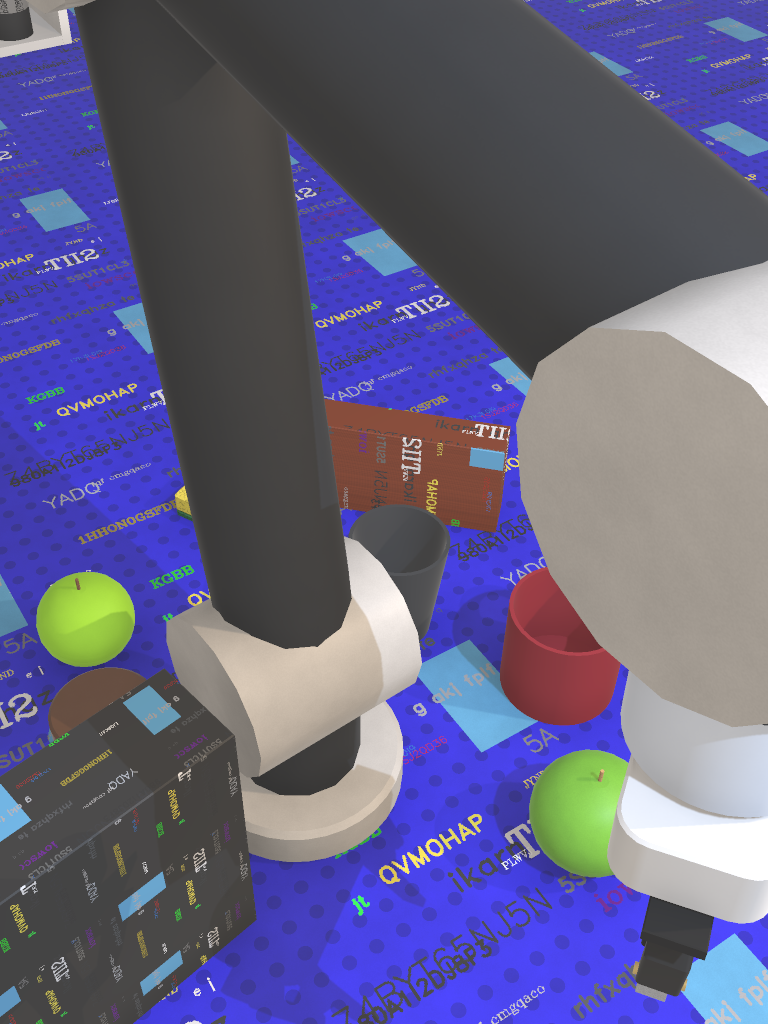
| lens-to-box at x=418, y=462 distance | 0.955 m |
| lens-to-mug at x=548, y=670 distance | 0.807 m |
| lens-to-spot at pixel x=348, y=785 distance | 0.763 m |
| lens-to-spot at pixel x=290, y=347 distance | 0.571 m |
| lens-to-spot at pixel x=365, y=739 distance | 0.790 m |
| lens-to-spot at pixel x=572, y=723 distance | 0.844 m |
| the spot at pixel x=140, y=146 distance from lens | 0.504 m |
